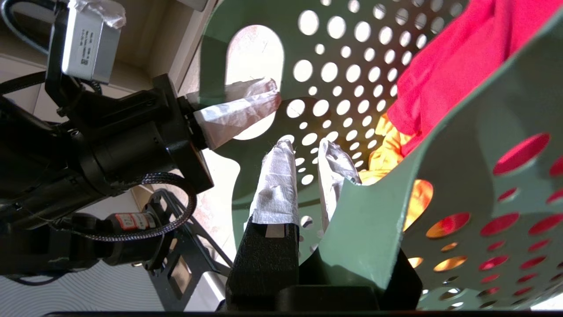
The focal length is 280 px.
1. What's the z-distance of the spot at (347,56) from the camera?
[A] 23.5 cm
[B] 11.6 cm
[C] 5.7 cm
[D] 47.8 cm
[A] 23.5 cm
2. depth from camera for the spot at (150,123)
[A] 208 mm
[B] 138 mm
[A] 208 mm
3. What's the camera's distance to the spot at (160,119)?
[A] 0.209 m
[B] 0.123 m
[A] 0.209 m
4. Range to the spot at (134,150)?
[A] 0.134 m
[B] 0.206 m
[B] 0.206 m
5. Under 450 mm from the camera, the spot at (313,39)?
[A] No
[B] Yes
[B] Yes
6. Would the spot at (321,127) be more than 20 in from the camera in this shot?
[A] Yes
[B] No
[B] No
